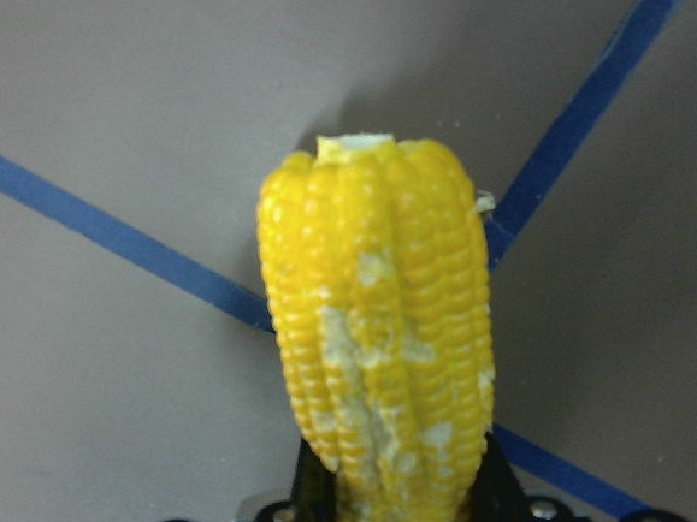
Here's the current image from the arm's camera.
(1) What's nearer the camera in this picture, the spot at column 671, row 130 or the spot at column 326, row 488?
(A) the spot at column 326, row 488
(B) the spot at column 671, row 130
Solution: A
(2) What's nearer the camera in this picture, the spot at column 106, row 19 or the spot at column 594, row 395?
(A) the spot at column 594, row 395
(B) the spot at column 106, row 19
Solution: B
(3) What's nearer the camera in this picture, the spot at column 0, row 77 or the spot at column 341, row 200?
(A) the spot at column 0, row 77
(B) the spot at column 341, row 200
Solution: B
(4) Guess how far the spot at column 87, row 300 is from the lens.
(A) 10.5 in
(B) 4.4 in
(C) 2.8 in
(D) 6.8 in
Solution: D
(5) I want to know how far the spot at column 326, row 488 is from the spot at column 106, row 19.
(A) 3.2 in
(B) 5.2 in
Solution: B
